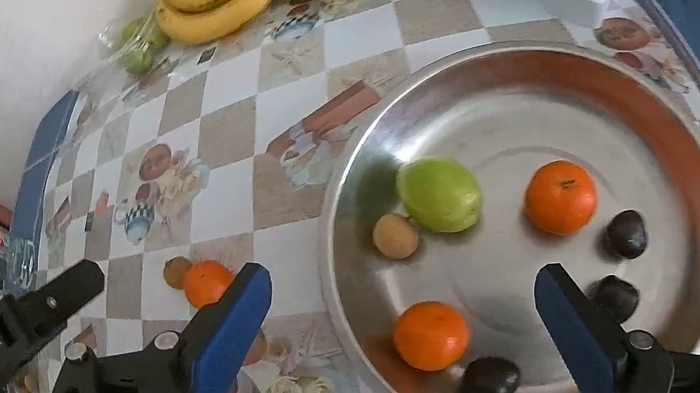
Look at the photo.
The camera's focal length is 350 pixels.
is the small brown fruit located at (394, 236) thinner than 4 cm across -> Yes
